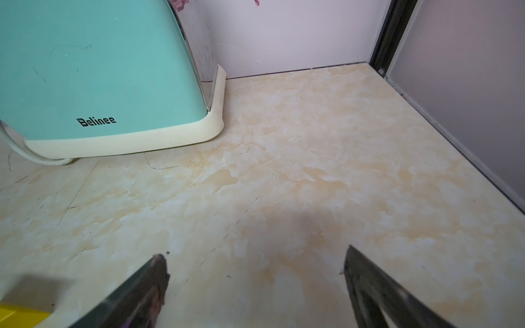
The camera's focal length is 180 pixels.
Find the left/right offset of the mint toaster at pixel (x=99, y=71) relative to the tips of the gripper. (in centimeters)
left by 16.3 cm
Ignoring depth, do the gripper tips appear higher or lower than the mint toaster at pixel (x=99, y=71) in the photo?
lower
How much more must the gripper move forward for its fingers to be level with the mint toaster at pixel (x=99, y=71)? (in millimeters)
141 mm
